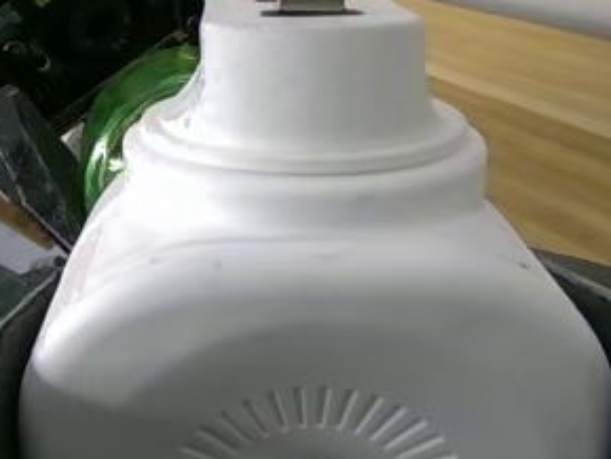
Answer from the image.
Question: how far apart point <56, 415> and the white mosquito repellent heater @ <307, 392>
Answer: 2.2 cm.

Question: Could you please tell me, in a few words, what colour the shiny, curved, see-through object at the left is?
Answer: Bright green

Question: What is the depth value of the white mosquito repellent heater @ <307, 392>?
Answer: 7.3 cm.

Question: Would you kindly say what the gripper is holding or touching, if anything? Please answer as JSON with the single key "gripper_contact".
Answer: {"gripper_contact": "white plastic object with a rounded body"}

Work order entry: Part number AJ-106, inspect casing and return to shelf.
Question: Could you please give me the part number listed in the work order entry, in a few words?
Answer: AJ-106

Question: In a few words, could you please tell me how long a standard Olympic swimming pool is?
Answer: 50 metres

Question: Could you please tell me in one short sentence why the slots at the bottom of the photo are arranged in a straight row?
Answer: The slots are not in a straight row; they fan out in an arc.

